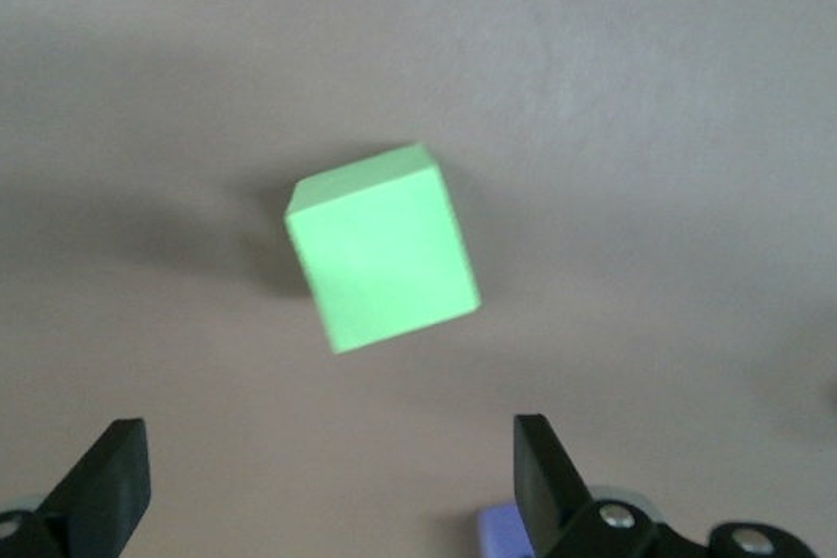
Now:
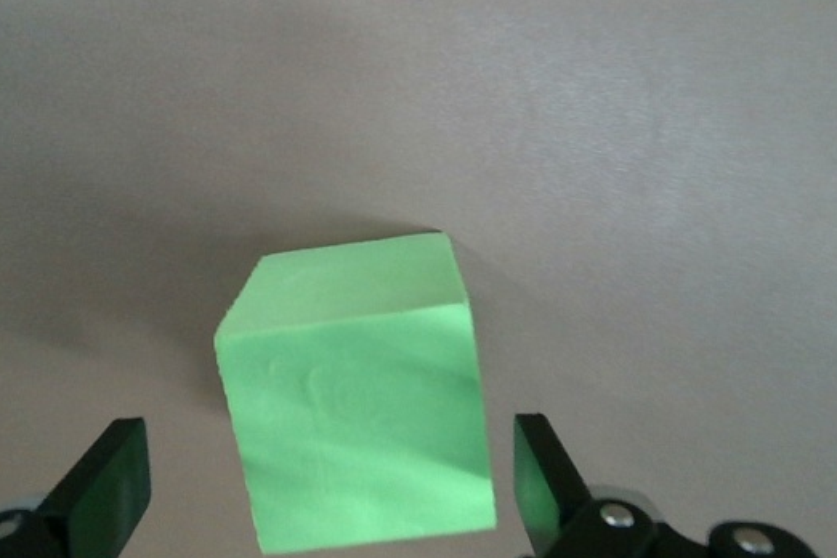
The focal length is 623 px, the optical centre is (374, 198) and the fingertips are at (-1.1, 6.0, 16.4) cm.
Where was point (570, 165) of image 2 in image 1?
[494, 83]
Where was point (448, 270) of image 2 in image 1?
[423, 156]
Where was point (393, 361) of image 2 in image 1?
[398, 209]
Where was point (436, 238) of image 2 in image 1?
[415, 146]
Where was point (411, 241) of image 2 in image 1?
[397, 151]
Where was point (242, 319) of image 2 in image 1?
[301, 205]
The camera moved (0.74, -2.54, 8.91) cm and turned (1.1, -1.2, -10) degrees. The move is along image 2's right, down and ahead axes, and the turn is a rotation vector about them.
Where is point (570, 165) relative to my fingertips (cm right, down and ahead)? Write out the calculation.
Match in image 1: (494, 83)
Lens distortion: small
Without the rotation = (494, 83) rotated by (-1.1, 1.2, 10) degrees = (524, 118)
Disparity in y = 118 - 165 = -47 px
Pixels from centre = 118 - 198 = -80 px
Depth = (focal length * move down - pixels from centre * move ahead) / disparity = (623 * (-2.54) - (-80) * 8.91) / (-47) = (-1582.42 - (-712.8)) / (-47) = -869.62 / (-47) = 18.5 cm
Right of the camera = (x - centre x) * depth / focal length = (570 - 374) * 18.5 / 623 = 5.8 cm
Down from the camera = (y - centre y) * depth / focal length = (165 - 198) * 18.5 / 623 = -1.0 cm
Offset = (right, down, depth) - fingertips = (5.8, -1.0, 18.5) - (-1.1, 6.0, 16.4) = (6.9, -7.0, 2.1) cm
Between the fingers? no
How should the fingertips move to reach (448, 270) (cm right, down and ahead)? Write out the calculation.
Match in image 1: (423, 156)
Lens distortion: small
Without the rotation = (423, 156) rotated by (-1.1, 1.2, 10) degrees = (442, 178)
Disparity in y = 178 - 270 = -92 px
Pixels from centre = 178 - 198 = -20 px
Depth = (focal length * move down - pixels from centre * move ahead) / disparity = (623 * (-2.54) - (-20) * 8.91) / (-92) = (-1582.42 - (-178.2)) / (-92) = -1404.22 / (-92) = 15.3 cm
Right of the camera = (x - centre x) * depth / focal length = (448 - 374) * 15.3 / 623 = 1.8 cm
Down from the camera = (y - centre y) * depth / focal length = (270 - 198) * 15.3 / 623 = 1.8 cm
Offset = (right, down, depth) - fingertips = (1.8, 1.8, 15.3) - (-1.1, 6.0, 16.4) = (2.9, -4.2, -1.1) cm
Between the fingers? no
